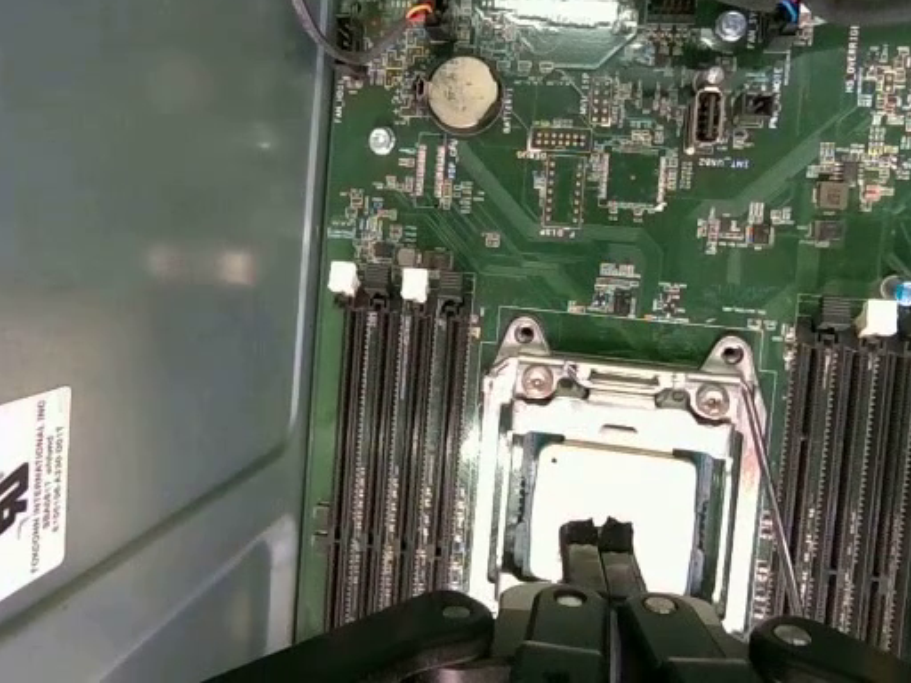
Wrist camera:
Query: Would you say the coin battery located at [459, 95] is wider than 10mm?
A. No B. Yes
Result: B. Yes
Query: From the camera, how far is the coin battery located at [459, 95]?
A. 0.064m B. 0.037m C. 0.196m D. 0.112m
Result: C. 0.196m
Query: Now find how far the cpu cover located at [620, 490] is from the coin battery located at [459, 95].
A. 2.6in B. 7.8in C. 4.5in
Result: C. 4.5in
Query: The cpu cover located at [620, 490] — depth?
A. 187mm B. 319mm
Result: A. 187mm
